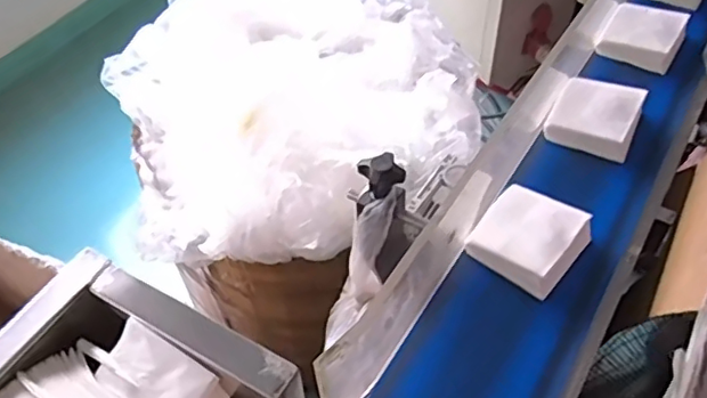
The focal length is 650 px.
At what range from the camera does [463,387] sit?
0.618m

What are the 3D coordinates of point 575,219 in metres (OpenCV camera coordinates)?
(0.227, 0.021, 0.669)

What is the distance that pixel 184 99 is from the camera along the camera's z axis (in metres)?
1.163

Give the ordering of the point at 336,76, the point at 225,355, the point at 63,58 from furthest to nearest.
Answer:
1. the point at 63,58
2. the point at 336,76
3. the point at 225,355

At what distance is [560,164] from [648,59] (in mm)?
229

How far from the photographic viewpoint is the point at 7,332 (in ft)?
1.727

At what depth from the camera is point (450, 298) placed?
660 mm

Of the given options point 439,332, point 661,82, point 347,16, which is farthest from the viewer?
point 347,16

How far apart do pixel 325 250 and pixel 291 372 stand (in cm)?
37.6

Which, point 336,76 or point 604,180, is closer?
point 604,180

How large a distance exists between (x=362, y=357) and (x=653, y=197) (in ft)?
1.390

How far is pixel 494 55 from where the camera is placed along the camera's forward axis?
205.1 centimetres

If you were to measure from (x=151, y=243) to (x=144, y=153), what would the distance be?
0.166 m

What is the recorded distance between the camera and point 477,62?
2.100 metres

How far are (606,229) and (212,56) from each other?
0.764 meters

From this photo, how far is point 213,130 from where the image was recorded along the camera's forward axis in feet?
3.710

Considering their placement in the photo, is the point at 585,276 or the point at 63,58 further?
the point at 63,58

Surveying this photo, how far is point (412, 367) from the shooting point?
2.042 ft

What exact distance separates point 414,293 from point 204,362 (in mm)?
198

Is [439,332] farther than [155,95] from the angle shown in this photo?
No

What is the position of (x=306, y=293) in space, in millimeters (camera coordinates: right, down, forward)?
(-81, 162, 1113)

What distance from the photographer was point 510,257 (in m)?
0.645

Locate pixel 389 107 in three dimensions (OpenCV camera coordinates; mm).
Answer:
(57, -145, 1036)
